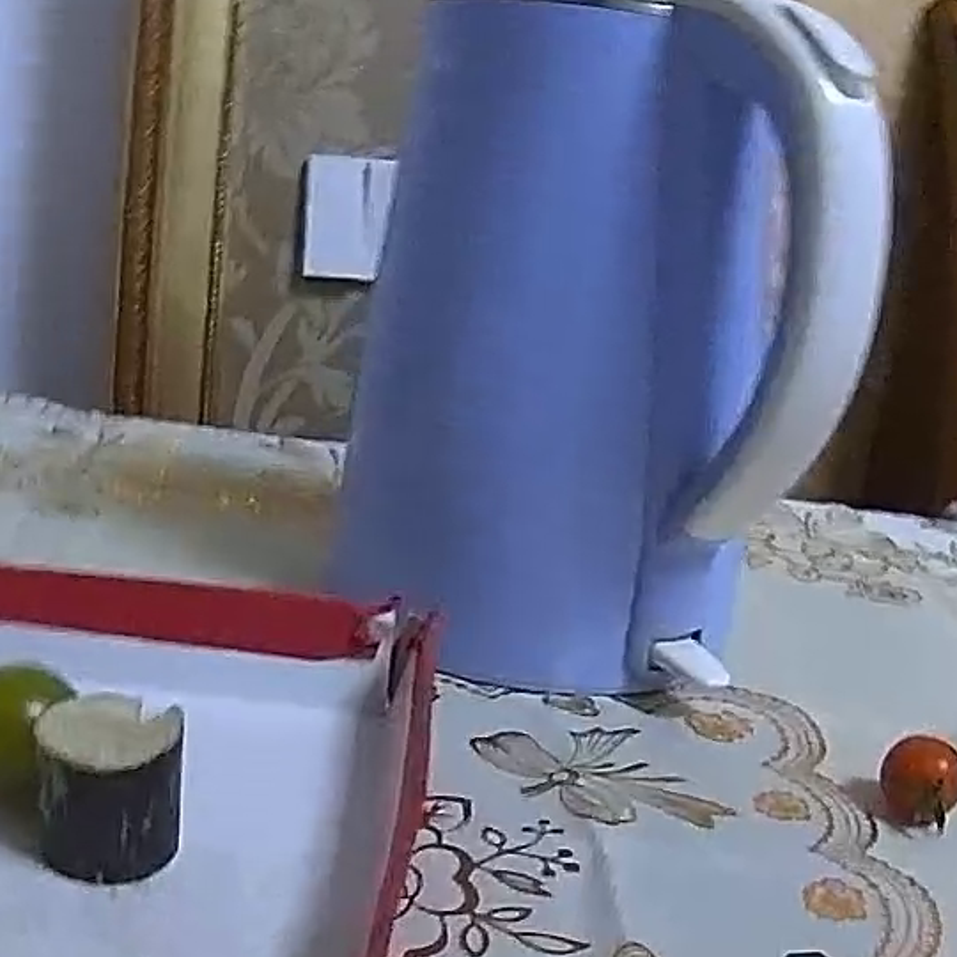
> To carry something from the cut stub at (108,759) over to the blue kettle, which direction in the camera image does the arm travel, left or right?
right
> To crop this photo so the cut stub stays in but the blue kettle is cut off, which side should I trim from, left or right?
right
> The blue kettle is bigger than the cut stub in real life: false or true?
true
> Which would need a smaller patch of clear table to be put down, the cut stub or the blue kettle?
the cut stub
